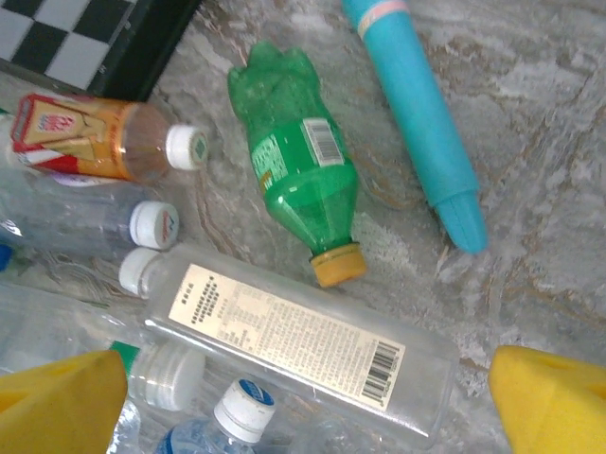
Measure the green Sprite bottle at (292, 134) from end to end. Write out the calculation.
Real size ≈ 16.0 cm
Edge pixels: (261, 42), (342, 281)
Size in pixels = √((342 - 261)² + (281 - 42)²) = 252 px
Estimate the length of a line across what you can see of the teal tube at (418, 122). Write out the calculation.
Real size ≈ 3.1 cm
Edge pixels: (401, 130), (447, 110)
Size in pixels = √((447 - 401)² + (130 - 110)²) = 50 px
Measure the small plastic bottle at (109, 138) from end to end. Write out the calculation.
Real size ≈ 13.4 cm
Edge pixels: (13, 127), (207, 150)
Size in pixels = √((207 - 13)² + (150 - 127)²) = 195 px
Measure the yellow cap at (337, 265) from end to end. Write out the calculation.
Real size ≈ 2.8 cm
Edge pixels: (317, 273), (363, 256)
Size in pixels = √((363 - 317)² + (273 - 256)²) = 49 px
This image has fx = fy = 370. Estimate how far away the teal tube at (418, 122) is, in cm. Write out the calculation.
Distance from the camera = focal length × real size / size in pixels = 370 × 3.1 / 50 = 22.9 cm
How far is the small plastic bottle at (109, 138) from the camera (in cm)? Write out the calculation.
Distance from the camera = focal length × real size / size in pixels = 370 × 13.4 / 195 = 25.4 cm
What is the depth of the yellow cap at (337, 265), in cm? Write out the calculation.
Distance from the camera = focal length × real size / size in pixels = 370 × 2.8 / 49 = 21.1 cm
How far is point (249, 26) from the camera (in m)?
0.309
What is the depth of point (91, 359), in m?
0.083
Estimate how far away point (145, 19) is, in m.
0.280
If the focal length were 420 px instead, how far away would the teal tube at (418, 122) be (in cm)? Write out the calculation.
Distance from the camera = focal length × real size / size in pixels = 420 × 3.1 / 50 = 26.0 cm
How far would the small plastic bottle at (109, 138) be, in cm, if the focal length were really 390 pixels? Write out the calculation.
Distance from the camera = focal length × real size / size in pixels = 390 × 13.4 / 195 = 26.8 cm
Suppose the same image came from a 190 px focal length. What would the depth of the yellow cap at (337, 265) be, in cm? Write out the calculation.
Distance from the camera = focal length × real size / size in pixels = 190 × 2.8 / 49 = 10.9 cm
